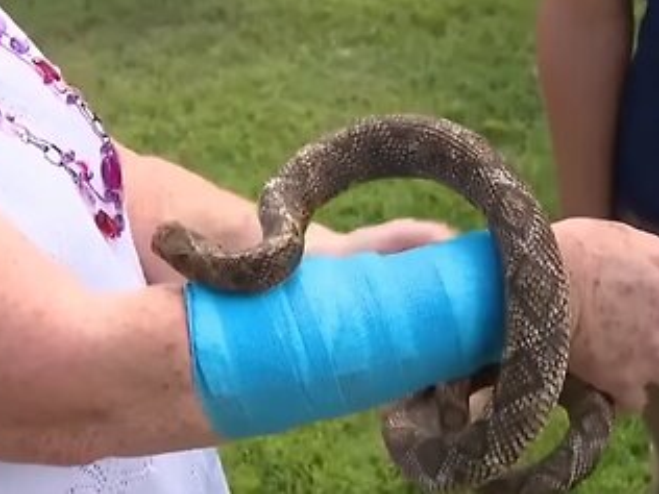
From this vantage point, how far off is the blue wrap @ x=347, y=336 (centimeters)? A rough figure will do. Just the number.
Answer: 121
